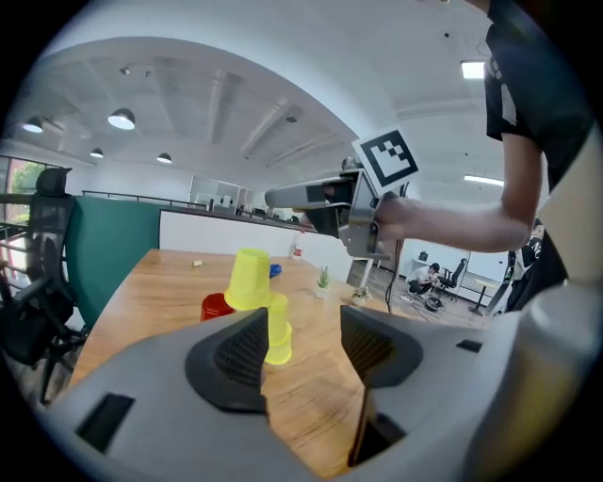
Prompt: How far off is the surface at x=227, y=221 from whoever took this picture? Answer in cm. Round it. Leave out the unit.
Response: 76

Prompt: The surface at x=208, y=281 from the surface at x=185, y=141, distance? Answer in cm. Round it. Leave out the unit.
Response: 605

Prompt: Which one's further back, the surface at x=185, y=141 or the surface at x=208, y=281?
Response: surface at x=185, y=141

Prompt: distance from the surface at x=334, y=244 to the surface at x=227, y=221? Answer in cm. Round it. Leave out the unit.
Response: 95

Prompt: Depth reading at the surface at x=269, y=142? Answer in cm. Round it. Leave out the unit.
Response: 394

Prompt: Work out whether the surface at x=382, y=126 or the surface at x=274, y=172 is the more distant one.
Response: surface at x=274, y=172

